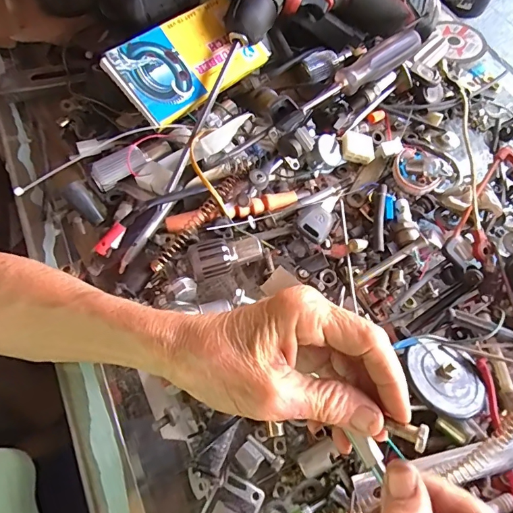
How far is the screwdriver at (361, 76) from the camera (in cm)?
39.2
